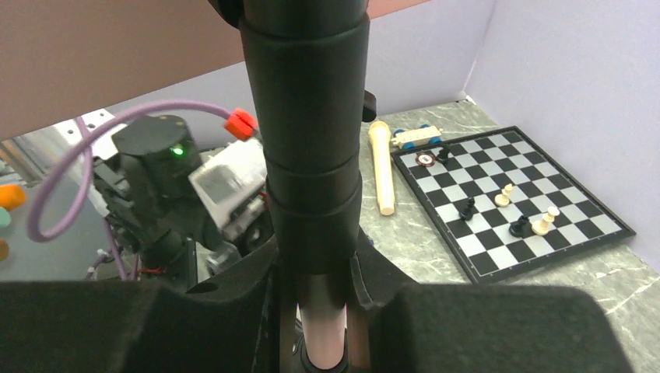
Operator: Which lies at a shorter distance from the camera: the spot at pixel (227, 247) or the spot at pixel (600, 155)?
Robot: spot at pixel (227, 247)
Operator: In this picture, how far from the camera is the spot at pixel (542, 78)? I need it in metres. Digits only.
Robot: 0.682
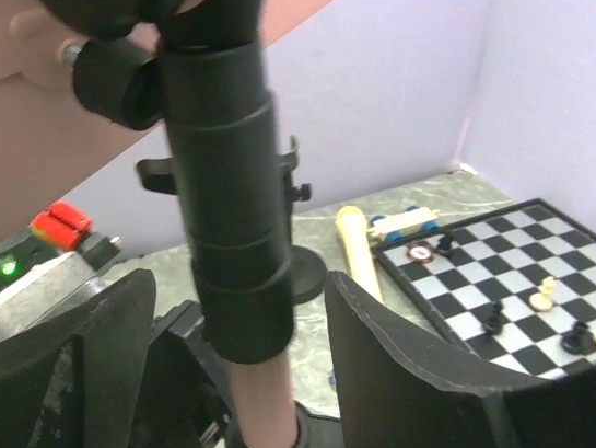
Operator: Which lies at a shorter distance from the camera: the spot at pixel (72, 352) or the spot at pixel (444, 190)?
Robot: spot at pixel (72, 352)
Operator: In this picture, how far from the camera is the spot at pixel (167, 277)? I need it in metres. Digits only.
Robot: 0.704
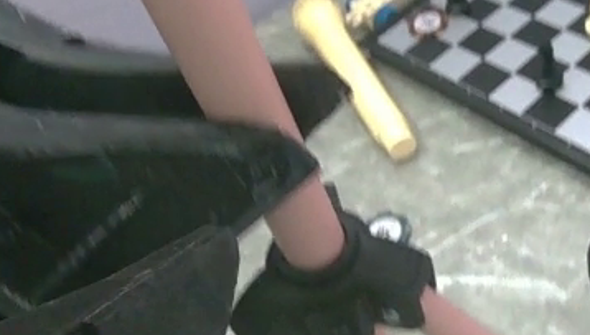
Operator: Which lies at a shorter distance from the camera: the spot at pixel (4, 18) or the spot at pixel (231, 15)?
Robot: spot at pixel (231, 15)
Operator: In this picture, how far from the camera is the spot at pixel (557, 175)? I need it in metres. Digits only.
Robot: 0.538
